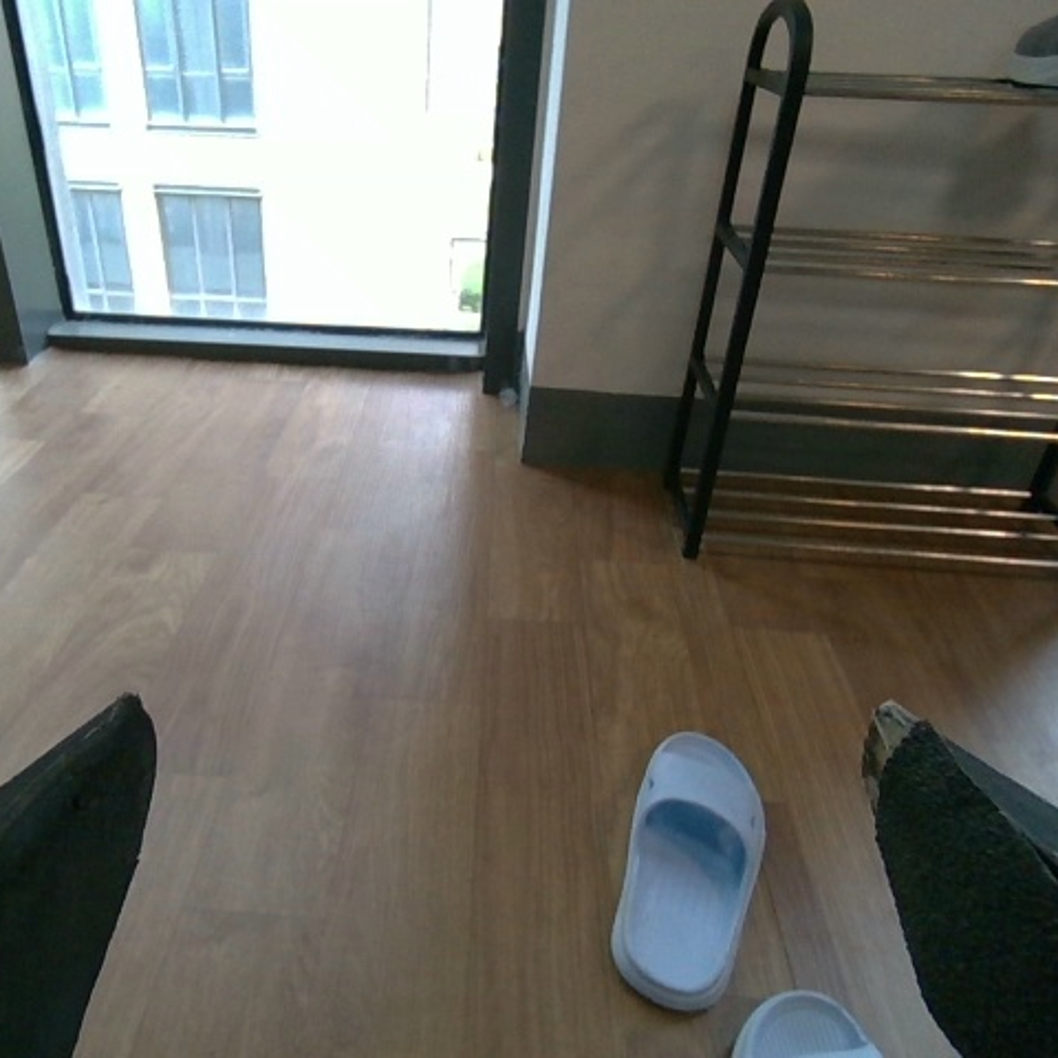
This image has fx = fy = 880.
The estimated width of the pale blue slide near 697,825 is 9.0 cm.
